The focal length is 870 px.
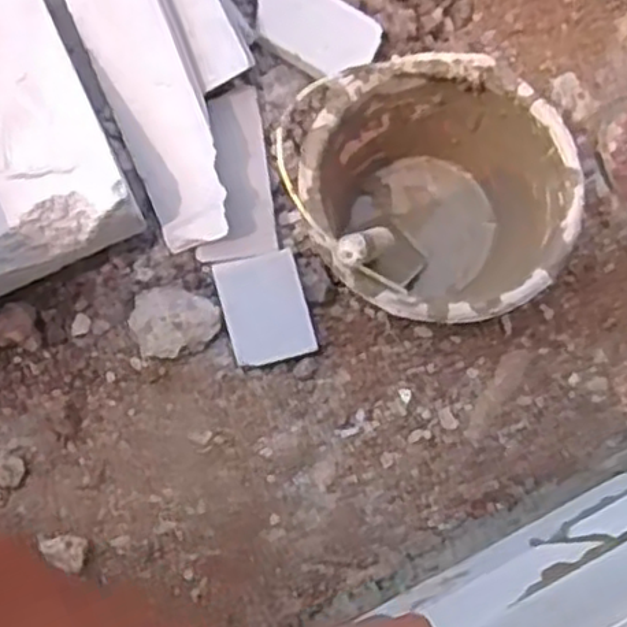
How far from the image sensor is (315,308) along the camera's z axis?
105.3cm

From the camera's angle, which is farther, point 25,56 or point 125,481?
point 125,481

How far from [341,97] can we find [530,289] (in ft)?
0.91

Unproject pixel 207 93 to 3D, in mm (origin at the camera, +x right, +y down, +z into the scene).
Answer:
(-118, -241, 984)

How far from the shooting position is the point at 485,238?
1.07 m

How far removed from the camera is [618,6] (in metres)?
1.18

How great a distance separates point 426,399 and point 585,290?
241mm

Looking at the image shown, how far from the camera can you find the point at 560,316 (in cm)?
106.8

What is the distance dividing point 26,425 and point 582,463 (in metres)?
0.65

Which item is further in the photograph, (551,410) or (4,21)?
(551,410)

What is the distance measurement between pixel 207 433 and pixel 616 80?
2.251 feet

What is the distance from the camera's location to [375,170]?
1066 mm

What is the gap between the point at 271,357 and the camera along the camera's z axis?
1016mm

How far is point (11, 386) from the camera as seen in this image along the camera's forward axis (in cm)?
99.6

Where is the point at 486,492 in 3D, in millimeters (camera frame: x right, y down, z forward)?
(203, 211, 1004)

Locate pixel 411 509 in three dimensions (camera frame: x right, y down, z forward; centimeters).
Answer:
(11.5, 23.2, 100.3)

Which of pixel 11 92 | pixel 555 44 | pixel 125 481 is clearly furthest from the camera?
pixel 555 44

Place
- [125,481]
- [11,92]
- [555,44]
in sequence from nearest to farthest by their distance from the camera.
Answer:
[11,92], [125,481], [555,44]

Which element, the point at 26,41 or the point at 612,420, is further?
the point at 612,420

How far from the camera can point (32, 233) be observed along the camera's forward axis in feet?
2.88

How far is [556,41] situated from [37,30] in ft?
2.12

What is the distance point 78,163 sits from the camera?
878 millimetres

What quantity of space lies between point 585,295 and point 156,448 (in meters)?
0.55
